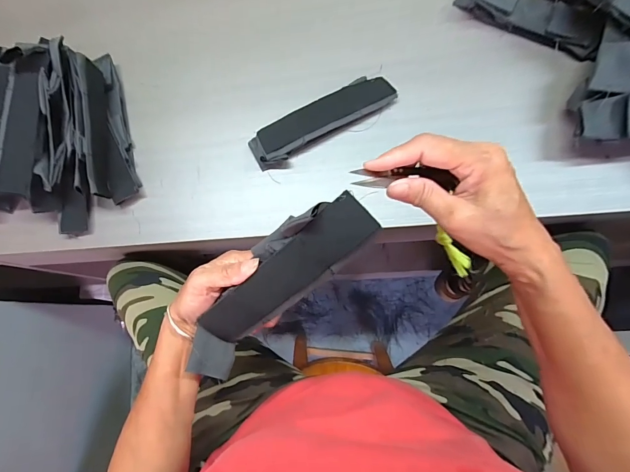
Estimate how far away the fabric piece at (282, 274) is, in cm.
30.4
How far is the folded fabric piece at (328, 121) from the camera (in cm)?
45.9
